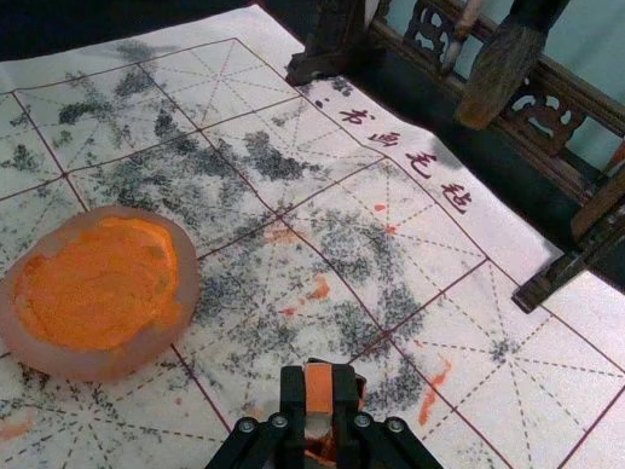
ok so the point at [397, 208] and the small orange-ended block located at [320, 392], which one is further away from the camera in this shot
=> The point at [397, 208]
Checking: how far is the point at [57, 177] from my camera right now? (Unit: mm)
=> 297 millimeters
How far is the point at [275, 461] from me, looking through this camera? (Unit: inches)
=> 5.0 inches
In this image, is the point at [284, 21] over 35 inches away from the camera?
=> No
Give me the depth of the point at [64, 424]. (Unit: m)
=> 0.209 meters
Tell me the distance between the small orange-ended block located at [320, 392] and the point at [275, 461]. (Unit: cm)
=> 2.8 centimeters
